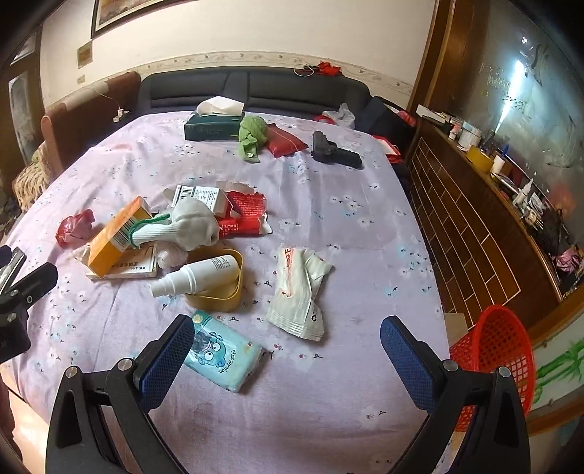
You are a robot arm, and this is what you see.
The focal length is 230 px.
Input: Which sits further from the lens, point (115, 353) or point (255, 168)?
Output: Point (255, 168)
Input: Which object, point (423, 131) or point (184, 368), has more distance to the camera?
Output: Point (423, 131)
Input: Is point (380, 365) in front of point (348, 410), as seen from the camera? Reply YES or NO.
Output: NO
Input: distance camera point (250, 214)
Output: ~0.307m
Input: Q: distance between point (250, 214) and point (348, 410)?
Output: ~0.271m
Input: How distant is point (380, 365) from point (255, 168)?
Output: ~0.383m
